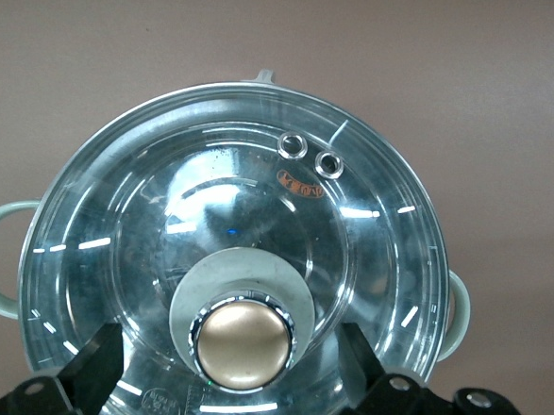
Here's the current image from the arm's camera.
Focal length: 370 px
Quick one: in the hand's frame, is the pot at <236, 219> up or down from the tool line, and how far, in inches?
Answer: 1.7 inches up.
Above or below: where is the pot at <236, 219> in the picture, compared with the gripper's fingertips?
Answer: Above.
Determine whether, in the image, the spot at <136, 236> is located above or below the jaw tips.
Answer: Above.
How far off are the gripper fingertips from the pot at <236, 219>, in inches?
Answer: About 2.5 inches.
